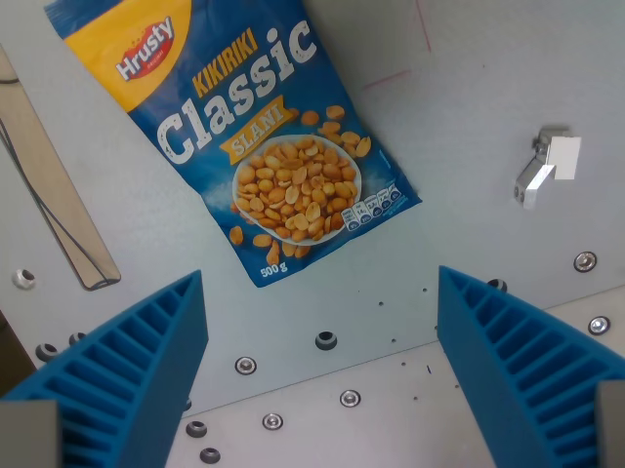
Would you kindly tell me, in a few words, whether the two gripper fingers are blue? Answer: Yes, both are blue.
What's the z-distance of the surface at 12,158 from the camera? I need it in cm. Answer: 33.2cm
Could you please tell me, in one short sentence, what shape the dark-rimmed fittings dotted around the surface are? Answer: They are round and ring-like.
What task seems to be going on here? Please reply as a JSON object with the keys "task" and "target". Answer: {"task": "possibly approaching an item to pick it up", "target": "blue and yellow snack bag"}
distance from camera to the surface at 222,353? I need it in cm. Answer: 39.1cm
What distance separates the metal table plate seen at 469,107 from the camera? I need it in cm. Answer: 32.6cm
